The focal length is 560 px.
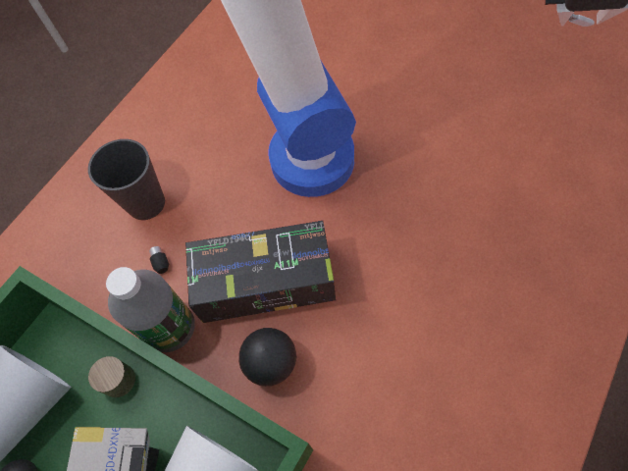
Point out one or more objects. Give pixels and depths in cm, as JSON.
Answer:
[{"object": "plug", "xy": [158, 260], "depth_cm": 73.4}, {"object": "box", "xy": [259, 272], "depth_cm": 66.6}, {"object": "ball", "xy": [267, 356], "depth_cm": 62.3}, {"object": "cup", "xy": [123, 171], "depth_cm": 76.5}]

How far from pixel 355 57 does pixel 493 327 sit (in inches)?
18.66

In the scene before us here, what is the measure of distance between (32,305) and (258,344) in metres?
0.30

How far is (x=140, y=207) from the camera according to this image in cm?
74.8

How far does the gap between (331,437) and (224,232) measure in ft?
0.99

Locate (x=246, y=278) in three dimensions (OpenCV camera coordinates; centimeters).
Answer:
(-7.8, 5.0, 66.4)

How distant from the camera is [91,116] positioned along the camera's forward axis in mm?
2090

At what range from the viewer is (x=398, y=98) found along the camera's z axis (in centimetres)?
84.8

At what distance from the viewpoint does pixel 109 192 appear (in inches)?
27.61

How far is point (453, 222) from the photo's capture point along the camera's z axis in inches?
29.55

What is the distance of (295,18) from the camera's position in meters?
0.54

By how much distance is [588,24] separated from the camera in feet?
2.59

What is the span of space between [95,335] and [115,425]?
116mm

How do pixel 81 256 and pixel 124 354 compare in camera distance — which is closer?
pixel 124 354

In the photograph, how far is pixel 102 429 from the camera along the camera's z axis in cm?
55.7

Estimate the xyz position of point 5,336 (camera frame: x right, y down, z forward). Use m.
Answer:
(-0.370, 0.121, 0.696)

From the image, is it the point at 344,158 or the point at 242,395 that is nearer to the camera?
the point at 242,395
